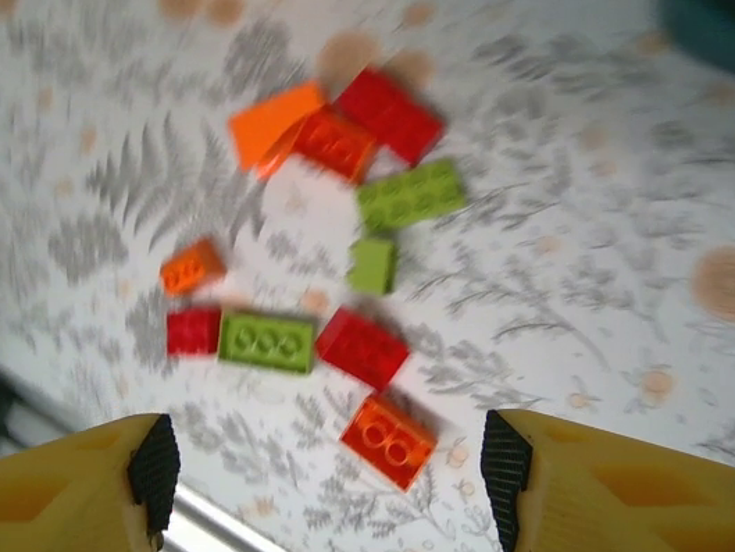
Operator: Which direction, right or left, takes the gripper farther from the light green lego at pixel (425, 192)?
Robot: left
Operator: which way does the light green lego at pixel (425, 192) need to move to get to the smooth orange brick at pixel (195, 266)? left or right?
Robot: left
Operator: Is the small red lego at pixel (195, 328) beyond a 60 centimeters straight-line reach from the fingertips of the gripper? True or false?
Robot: false
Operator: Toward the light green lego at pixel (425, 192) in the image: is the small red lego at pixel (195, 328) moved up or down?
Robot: up
